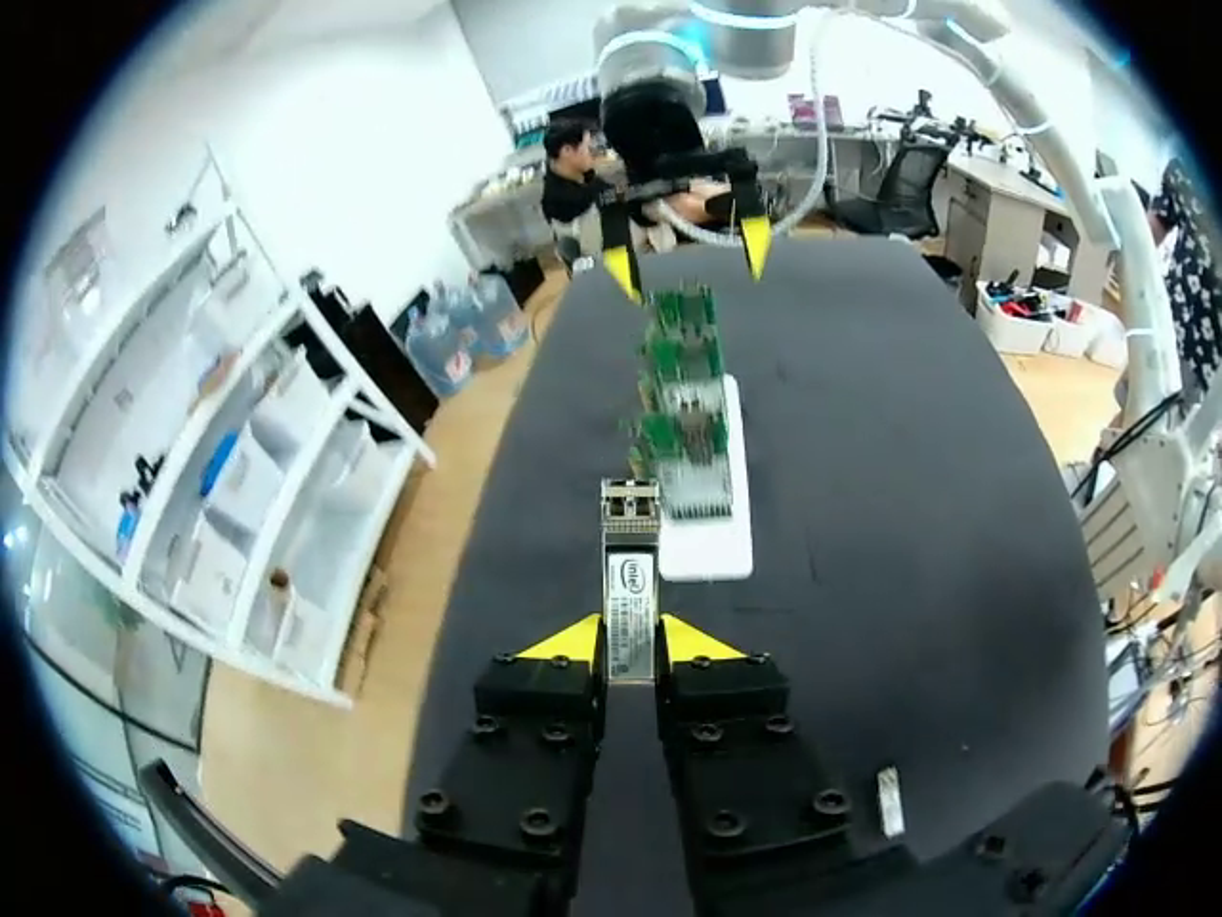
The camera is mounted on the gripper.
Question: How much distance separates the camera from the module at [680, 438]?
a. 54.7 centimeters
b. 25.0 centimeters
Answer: b. 25.0 centimeters

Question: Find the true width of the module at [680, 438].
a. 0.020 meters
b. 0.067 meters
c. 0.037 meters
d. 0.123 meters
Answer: b. 0.067 meters

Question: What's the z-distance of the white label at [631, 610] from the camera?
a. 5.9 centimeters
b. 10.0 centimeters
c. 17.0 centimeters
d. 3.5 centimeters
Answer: b. 10.0 centimeters

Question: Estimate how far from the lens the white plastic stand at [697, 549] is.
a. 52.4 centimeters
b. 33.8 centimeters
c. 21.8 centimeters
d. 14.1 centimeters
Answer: b. 33.8 centimeters

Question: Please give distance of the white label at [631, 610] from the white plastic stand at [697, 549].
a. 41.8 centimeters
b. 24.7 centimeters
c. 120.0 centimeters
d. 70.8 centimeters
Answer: b. 24.7 centimeters

